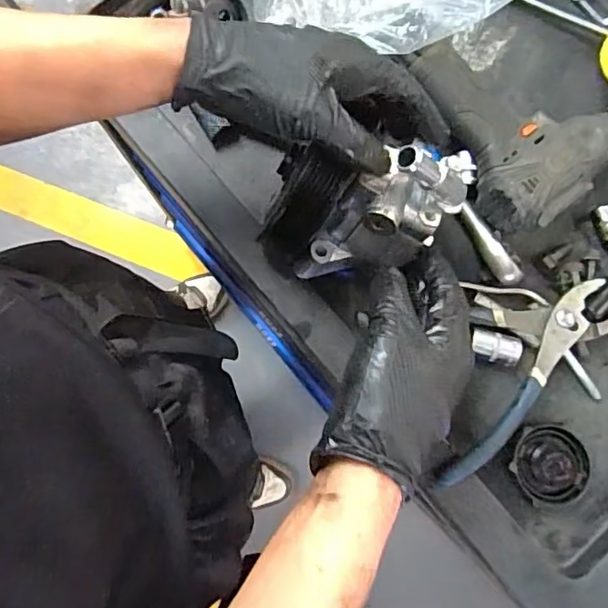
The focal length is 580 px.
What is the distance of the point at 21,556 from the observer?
22.7cm

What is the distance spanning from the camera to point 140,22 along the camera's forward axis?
319 millimetres

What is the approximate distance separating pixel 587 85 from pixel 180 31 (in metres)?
0.374

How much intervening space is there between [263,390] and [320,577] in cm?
98.9

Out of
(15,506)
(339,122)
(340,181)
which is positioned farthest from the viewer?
(340,181)

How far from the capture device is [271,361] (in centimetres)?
128.7

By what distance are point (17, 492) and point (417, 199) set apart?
0.283 metres

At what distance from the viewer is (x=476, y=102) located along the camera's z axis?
463 mm

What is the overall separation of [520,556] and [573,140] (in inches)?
12.23

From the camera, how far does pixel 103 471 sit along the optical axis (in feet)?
0.979

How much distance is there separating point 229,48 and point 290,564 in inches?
11.10

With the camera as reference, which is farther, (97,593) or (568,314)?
(568,314)

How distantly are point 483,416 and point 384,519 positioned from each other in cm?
20.1

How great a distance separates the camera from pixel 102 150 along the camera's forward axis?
4.760ft

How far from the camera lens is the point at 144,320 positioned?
440 mm

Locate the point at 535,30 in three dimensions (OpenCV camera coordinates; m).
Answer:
(0.211, -0.250, 0.516)

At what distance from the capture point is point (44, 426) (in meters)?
0.269

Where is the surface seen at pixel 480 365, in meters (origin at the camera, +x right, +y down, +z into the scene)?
(0.140, 0.047, 0.478)

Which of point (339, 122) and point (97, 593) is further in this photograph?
point (339, 122)

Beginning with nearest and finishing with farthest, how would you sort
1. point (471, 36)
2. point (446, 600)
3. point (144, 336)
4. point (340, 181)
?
point (340, 181) → point (144, 336) → point (471, 36) → point (446, 600)

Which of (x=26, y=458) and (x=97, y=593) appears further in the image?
(x=97, y=593)

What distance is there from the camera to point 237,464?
1.580 ft

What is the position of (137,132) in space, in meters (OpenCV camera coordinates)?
(-0.140, -0.144, 0.463)
